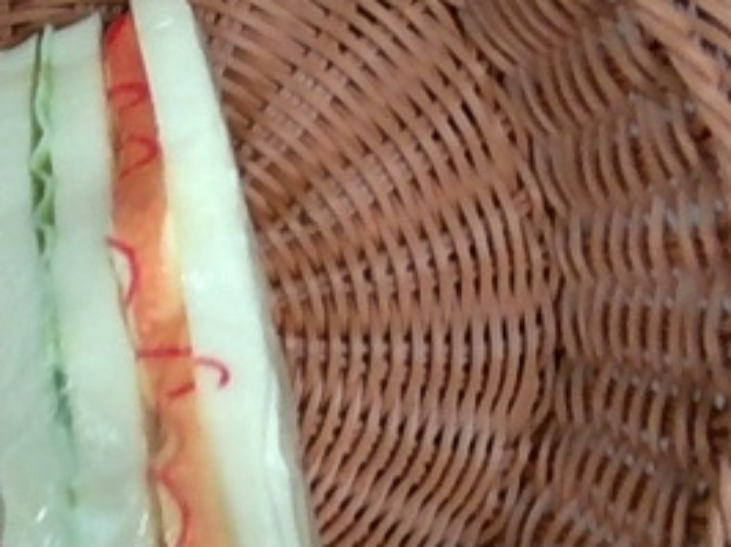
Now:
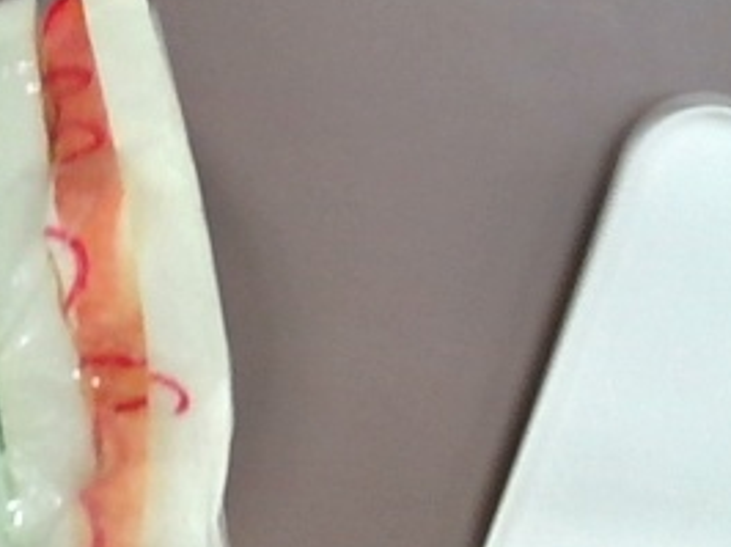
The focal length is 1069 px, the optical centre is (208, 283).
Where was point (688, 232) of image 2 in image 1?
out of view
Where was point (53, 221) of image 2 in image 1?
moved
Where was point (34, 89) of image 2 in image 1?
moved
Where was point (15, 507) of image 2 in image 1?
moved
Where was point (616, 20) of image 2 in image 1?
out of view
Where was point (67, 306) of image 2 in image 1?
moved
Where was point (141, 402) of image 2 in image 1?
moved
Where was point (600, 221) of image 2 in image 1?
out of view
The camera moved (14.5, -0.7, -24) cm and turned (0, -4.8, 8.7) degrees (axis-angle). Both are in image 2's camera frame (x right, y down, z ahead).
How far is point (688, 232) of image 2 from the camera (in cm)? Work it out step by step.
In image 1: out of view, so can't triangulate
Estimated depth ≈ 47.1 cm
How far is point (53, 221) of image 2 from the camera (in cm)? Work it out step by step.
In image 1: it moved, so can't triangulate
Estimated depth ≈ 15.2 cm
